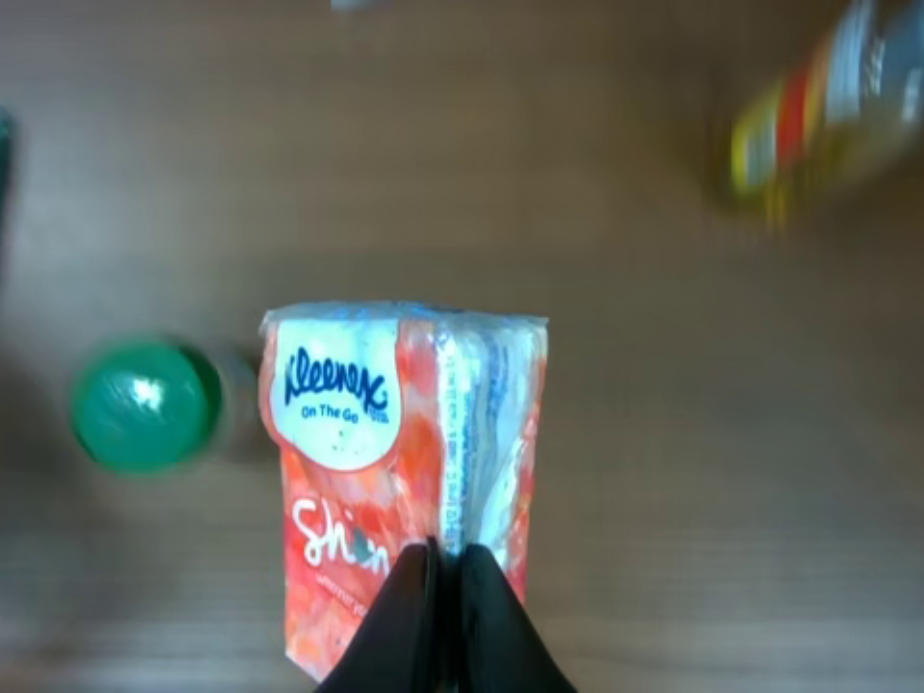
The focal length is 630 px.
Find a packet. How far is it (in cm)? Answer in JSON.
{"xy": [401, 382], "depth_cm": 9.6}
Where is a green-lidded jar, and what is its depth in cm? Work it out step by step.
Pixel: (166, 393)
Edge pixels: (163, 339), (163, 468)
Apparent span = 468 - 339 = 129 px
Real span ~ 6.0 cm
Depth = focal length * real span / apparent span = 630 * 6.0 / 129 = 29.3 cm
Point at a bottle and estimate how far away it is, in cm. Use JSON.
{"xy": [909, 56], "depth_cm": 22.2}
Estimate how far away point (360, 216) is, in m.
0.372
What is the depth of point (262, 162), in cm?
37.5
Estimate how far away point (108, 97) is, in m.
0.380
